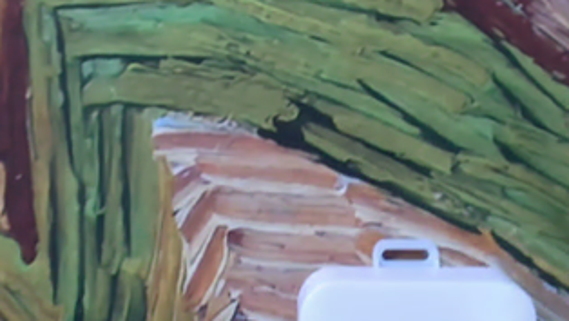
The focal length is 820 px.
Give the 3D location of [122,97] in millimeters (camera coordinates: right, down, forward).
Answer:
(-55, -22, 280)

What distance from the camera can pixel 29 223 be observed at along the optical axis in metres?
0.283

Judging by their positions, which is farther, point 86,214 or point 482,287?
point 86,214

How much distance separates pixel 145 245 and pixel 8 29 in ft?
0.281

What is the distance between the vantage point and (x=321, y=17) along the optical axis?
0.278 m

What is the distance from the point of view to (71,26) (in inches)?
10.99

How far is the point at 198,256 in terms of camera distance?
283 millimetres

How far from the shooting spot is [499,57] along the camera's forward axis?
0.911 ft

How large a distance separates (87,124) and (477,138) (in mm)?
133

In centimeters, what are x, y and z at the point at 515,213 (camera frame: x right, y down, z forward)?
(8.0, 1.8, 28.0)

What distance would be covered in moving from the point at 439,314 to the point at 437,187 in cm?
4.7

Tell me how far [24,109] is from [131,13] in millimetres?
48

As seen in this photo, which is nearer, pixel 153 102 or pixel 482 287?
pixel 482 287

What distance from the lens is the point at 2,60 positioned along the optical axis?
11.02 inches

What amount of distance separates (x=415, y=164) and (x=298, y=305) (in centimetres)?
6.3

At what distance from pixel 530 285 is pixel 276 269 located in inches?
3.47

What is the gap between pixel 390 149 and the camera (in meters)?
0.280

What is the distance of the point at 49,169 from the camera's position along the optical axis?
28.2 centimetres

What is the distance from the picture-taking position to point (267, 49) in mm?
279

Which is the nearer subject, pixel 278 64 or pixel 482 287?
pixel 482 287

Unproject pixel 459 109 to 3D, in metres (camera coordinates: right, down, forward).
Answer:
(0.060, -0.017, 0.279)
